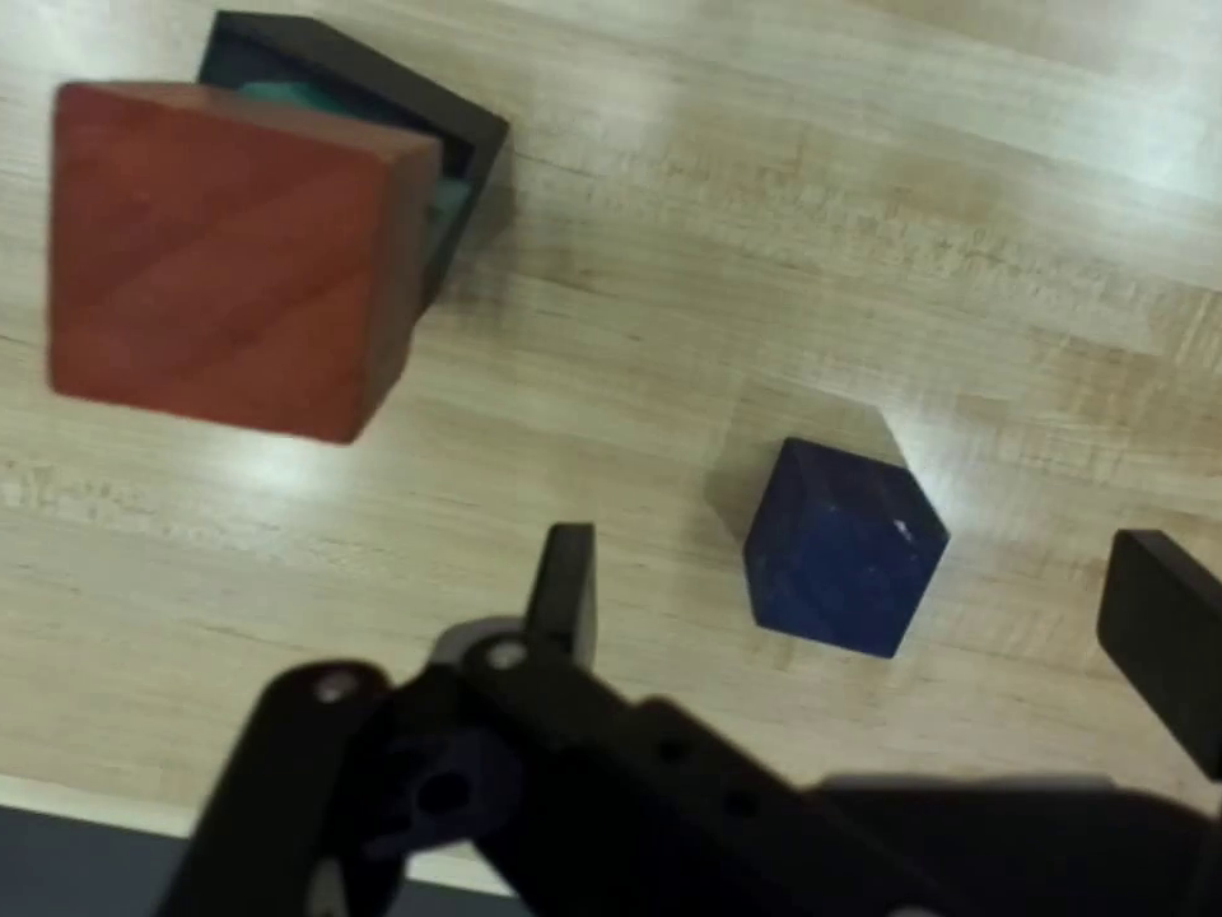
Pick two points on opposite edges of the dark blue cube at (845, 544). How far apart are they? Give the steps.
Actual size ≈ 6.8 cm
Edge pixels: (816, 641), (871, 459)
Size in pixels = √((871 - 816)² + (641 - 459)²) = 190 px
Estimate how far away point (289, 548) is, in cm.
35.3
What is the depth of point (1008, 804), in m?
0.092
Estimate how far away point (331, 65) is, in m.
0.230
